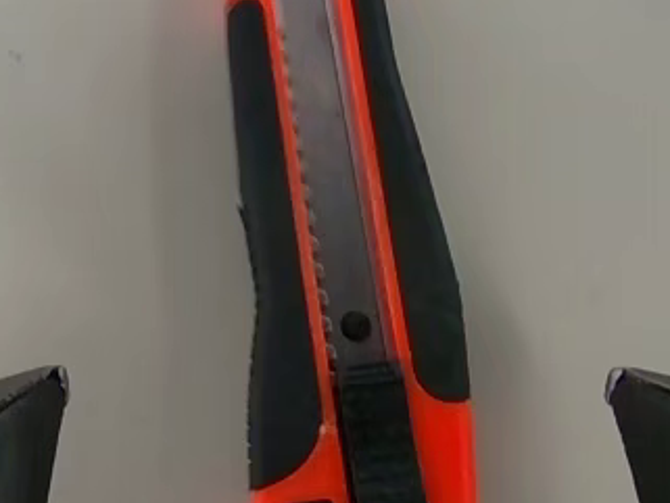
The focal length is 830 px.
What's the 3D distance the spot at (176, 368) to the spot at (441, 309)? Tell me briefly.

It's about 1.9in.

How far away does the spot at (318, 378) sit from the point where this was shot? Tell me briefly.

Approximately 5.4in.

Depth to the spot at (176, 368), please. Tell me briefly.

Roughly 5.8in.

